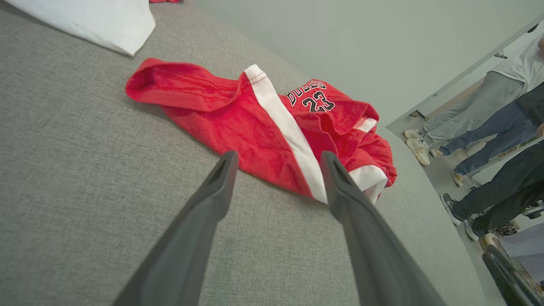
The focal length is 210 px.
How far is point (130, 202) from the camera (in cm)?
13.1
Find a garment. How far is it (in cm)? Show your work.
Pixel: (238, 123)
Opposite edges: (138, 68), (396, 172)
Size in pixels = sqrt((396 - 138)^2 + (172 - 68)^2) = 278 px
Real size ≈ 27.3 cm
Depth = focal length * real size / size in pixels = 210 * 27.3 / 278 = 20.6 cm
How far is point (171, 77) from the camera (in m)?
0.166
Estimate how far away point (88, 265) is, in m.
0.110
